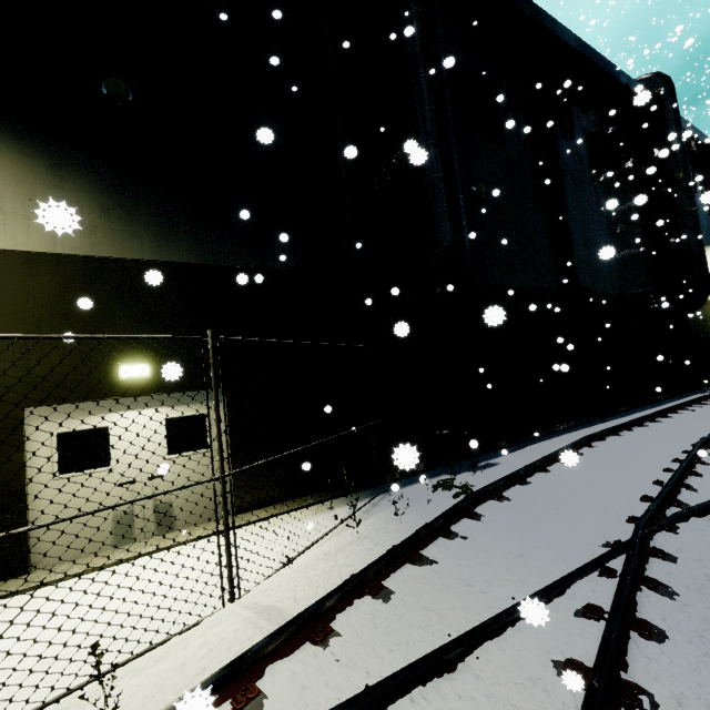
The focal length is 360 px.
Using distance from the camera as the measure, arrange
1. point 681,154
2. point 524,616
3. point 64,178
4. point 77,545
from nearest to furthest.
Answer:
point 524,616
point 77,545
point 64,178
point 681,154

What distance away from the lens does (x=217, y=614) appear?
3.71 m

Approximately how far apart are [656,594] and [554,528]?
1.41 metres

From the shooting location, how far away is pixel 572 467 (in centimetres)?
706

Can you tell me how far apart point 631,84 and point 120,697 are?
1047 inches

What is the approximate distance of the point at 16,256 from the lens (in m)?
5.67

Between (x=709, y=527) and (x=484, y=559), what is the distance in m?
2.77

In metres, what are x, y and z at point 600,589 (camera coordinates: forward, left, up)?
(3.23, -2.23, -2.13)

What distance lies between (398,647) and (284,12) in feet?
41.1

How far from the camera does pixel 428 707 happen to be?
7.66 ft

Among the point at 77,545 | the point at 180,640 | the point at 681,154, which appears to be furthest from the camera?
the point at 681,154

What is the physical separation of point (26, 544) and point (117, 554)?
1.23 m

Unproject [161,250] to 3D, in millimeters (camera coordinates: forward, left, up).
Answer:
(6754, 3683, 1995)

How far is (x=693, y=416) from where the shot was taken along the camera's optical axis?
11352 mm

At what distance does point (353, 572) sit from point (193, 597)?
2034 mm

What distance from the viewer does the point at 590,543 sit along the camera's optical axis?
13.4 ft

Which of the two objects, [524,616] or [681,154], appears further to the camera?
[681,154]

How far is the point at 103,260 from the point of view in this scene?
20.6 ft

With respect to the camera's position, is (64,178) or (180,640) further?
(64,178)

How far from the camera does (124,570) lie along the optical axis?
17.3 feet

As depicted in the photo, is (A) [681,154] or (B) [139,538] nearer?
(B) [139,538]

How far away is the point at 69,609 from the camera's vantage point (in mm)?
4375

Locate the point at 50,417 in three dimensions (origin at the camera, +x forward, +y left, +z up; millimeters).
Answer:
(5715, 4902, -1009)
